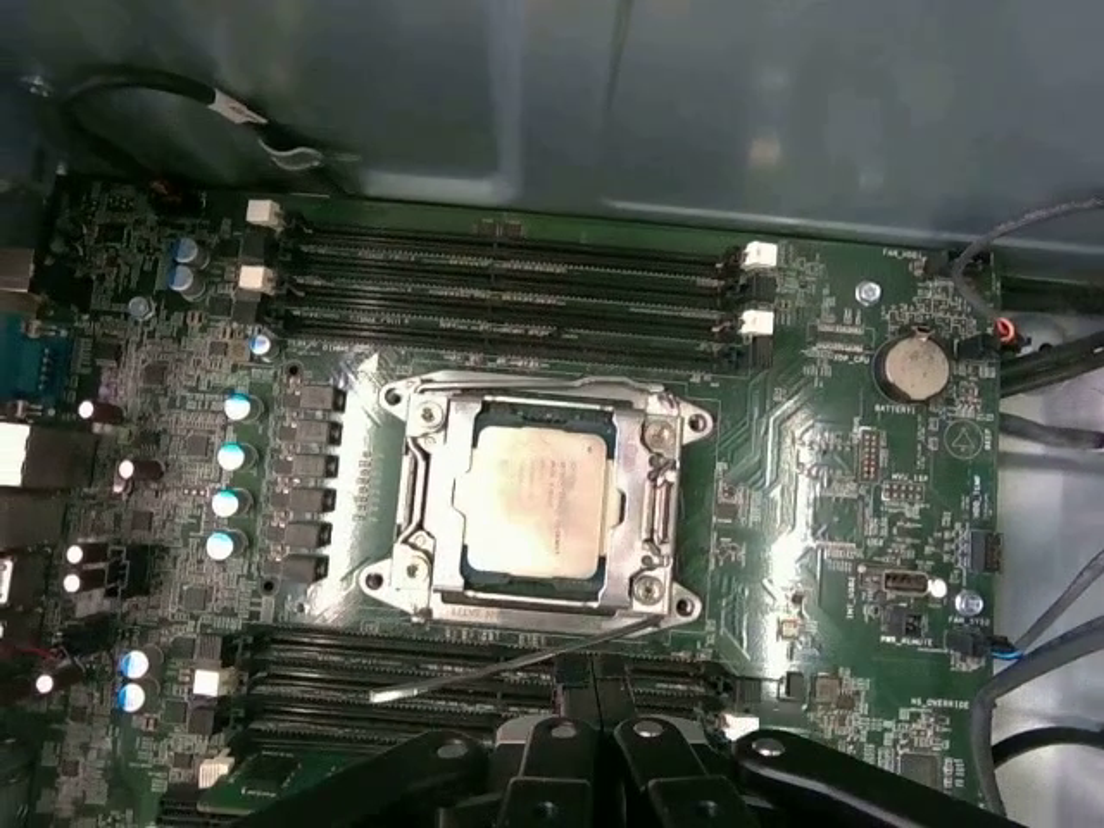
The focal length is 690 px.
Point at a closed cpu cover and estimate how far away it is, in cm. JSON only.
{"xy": [656, 506], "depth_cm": 20.3}
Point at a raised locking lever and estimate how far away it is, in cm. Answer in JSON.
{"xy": [459, 678], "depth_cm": 20.2}
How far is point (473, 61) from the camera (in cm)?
14.9
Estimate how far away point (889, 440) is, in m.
0.213
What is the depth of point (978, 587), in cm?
20.9
